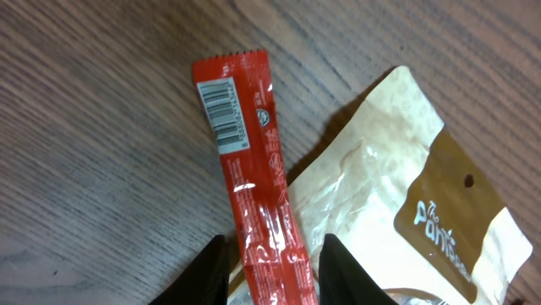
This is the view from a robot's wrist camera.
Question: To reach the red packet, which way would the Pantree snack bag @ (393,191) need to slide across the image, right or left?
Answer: Left

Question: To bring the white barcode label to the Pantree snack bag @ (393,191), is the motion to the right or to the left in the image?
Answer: Right

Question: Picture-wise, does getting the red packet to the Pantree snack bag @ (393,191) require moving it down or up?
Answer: Down

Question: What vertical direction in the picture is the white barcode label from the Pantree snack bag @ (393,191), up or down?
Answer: Up

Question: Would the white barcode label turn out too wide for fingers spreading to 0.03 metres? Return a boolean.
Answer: False

